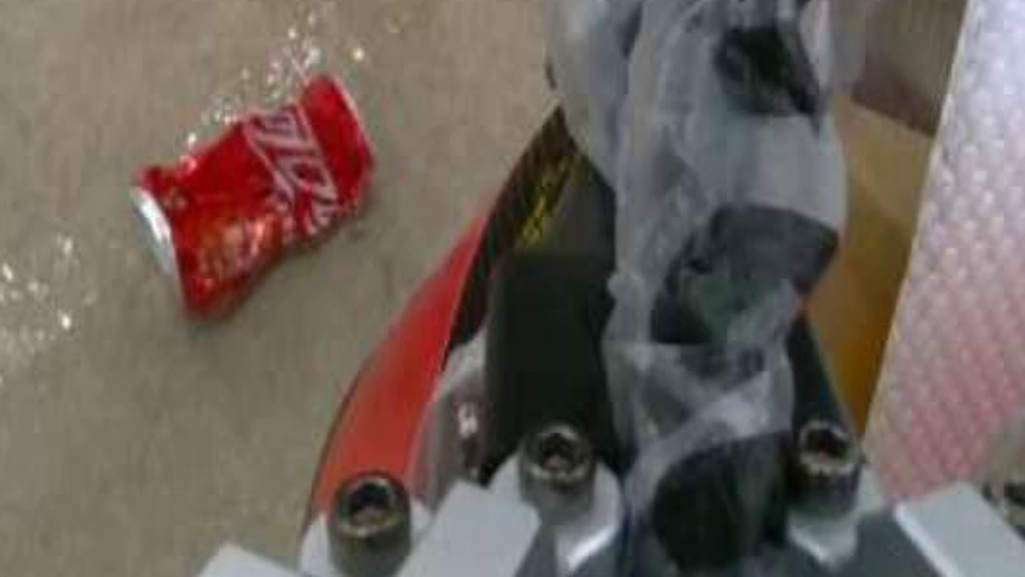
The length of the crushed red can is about 11.9 centimeters.
